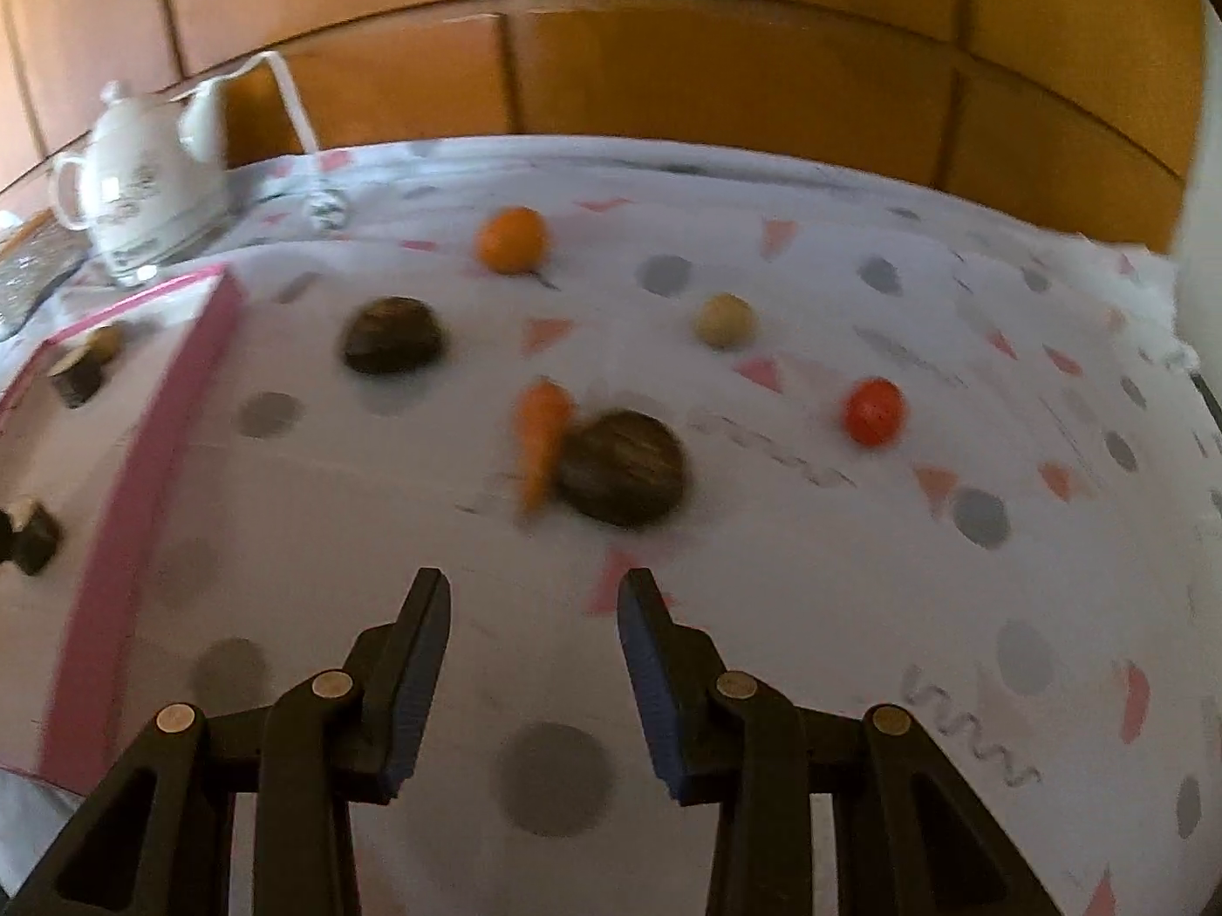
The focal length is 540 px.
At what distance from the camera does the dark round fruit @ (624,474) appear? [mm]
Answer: Close to 164 mm.
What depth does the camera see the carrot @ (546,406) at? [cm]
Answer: About 19.3 cm from the camera.
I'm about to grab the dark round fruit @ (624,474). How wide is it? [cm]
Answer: Somewhere near 4.2 cm.
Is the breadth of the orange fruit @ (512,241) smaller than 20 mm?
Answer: no
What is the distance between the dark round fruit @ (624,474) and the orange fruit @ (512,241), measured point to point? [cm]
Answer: Around 16.4 cm, point to point.
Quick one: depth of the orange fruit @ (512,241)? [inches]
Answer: Its depth is about 10.7 in.
